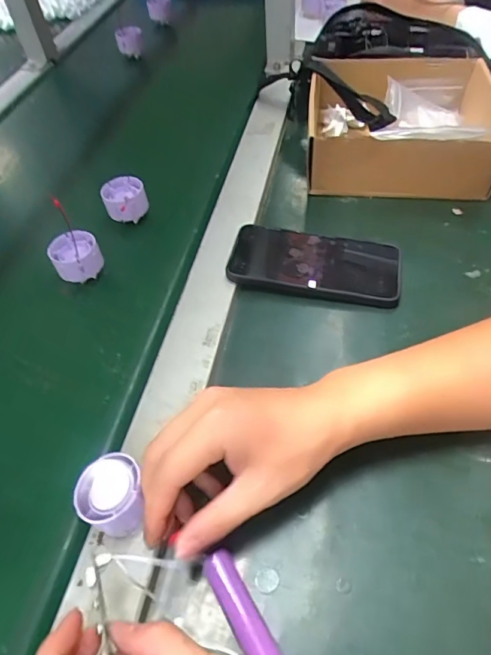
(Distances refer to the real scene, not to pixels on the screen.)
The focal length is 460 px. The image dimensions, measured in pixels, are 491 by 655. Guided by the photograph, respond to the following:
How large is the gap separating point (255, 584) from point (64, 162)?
2.733 feet

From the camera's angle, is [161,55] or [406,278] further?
[161,55]

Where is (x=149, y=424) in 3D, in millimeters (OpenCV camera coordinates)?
(-74, 75, 356)

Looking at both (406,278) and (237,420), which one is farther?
(406,278)

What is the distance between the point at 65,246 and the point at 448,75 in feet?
1.67

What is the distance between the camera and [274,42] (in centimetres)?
76.3

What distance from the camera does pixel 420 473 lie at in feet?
1.06

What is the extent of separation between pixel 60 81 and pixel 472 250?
72.8 centimetres

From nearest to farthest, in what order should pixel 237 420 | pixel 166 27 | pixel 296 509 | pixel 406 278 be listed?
pixel 237 420 < pixel 296 509 < pixel 406 278 < pixel 166 27

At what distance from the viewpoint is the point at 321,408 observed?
0.30 meters

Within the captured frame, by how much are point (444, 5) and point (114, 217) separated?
618 mm

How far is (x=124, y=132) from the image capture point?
2.902ft

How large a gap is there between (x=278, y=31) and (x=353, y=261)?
0.51 m

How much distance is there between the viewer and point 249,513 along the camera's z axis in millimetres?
276

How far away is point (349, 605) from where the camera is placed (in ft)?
0.92

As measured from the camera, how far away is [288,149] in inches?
23.54

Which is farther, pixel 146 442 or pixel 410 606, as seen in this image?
pixel 146 442

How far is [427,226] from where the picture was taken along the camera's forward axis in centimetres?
49.4

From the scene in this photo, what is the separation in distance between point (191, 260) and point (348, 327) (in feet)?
0.57

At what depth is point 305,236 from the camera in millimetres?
468

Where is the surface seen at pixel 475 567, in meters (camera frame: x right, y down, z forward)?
(0.143, 0.150, 0.288)

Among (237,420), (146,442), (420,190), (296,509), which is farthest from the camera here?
(420,190)

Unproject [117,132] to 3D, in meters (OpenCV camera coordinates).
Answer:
(-0.245, -0.373, 0.881)
